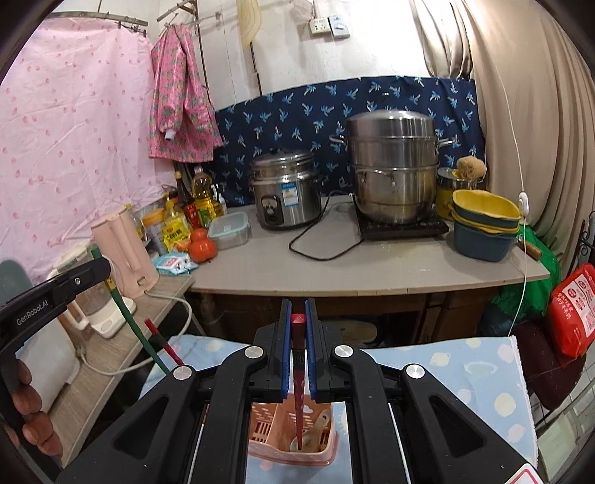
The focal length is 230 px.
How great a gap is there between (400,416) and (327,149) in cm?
99.1

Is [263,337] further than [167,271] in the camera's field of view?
No

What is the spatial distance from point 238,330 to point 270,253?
35.1cm

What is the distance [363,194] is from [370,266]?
8.77 inches

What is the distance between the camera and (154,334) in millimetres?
225

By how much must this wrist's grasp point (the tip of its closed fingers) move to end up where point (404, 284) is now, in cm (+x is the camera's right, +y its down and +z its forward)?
(23.9, 4.1, 35.7)

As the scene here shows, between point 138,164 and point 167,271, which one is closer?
point 167,271

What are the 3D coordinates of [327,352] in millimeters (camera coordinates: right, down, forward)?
(10, 37, 78)

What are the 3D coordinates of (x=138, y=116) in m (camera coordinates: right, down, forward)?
(-0.714, -0.595, 0.710)

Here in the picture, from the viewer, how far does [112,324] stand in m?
0.41

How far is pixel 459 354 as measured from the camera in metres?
0.32

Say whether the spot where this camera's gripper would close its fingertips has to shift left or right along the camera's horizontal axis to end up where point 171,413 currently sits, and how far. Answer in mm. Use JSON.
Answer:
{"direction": "left", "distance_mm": 35}

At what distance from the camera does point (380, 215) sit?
0.65 metres

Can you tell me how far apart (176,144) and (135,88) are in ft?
1.24

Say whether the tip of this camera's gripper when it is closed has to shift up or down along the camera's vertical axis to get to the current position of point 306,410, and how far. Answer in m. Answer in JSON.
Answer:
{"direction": "down", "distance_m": 0.148}

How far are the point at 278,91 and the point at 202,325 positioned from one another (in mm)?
990

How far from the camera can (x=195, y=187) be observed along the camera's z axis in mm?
825

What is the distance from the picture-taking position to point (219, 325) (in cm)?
84.7

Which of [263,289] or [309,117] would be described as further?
[309,117]

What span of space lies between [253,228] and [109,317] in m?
0.62

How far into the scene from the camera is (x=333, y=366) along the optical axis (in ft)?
0.23

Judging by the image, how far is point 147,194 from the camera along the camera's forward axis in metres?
0.85

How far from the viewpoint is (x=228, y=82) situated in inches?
34.99

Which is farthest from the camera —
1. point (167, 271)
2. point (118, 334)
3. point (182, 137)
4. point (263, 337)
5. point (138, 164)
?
point (182, 137)

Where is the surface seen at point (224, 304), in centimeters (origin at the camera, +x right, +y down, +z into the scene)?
(-26.4, 19.1, 77.0)

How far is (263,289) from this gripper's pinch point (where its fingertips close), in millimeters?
438

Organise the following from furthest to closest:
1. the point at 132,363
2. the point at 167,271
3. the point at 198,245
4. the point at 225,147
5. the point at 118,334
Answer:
the point at 225,147
the point at 198,245
the point at 167,271
the point at 118,334
the point at 132,363
